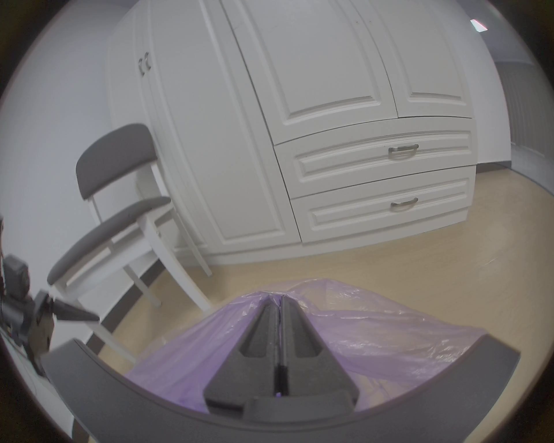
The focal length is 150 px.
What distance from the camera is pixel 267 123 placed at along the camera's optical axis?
399 millimetres

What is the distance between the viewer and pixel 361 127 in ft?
1.147

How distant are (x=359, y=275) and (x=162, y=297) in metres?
0.939

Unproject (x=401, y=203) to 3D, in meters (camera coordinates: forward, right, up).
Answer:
(0.415, 0.424, 0.063)

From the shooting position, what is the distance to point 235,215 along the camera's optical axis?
1.888ft

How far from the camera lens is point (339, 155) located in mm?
404

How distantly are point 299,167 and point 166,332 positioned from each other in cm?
80.1

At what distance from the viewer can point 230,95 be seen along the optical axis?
369 mm

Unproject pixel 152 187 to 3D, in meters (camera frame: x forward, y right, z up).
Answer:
(0.583, -0.605, 0.166)

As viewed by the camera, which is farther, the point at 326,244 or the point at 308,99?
the point at 326,244

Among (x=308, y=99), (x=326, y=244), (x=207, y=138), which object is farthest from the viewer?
(x=326, y=244)

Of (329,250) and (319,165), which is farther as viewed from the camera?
(329,250)

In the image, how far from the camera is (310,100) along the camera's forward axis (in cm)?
34.6

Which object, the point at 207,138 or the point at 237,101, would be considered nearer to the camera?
the point at 237,101

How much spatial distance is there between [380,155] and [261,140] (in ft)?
1.203

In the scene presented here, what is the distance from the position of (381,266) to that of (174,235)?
952mm

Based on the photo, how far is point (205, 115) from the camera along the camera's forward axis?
408 mm

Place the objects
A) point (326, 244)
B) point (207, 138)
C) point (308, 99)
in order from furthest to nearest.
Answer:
point (326, 244)
point (207, 138)
point (308, 99)

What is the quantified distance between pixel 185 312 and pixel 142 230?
1.561 feet

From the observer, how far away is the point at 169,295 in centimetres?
63.0

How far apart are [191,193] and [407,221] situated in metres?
0.856

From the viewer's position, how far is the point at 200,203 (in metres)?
0.578

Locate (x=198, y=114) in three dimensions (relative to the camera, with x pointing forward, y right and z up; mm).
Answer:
(408, -268, 367)
